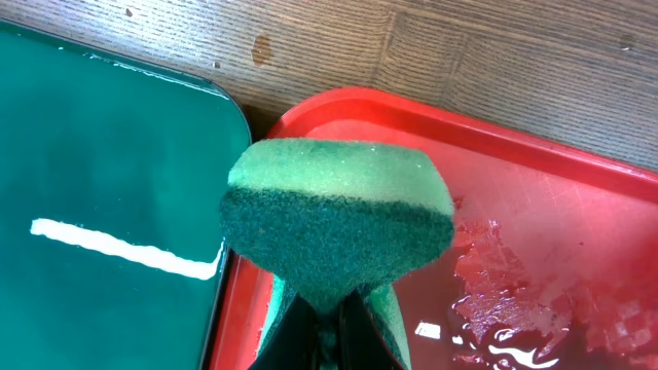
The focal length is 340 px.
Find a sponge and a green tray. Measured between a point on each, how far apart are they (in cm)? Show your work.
Sponge: at (336, 210), depth ≈ 7.1 cm
Green tray: at (124, 133), depth ≈ 16.3 cm
Difference in the image plane ≈ 10.7 cm
Depth difference = 16.3 - 7.1 = 9.2 cm
Straight-line distance = √(difference in the image plane² + depth difference²) = √(10.7² + 9.2²) = 14.1 cm
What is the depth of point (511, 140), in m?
0.156
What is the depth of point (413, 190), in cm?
7.5
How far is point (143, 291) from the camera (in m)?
0.188
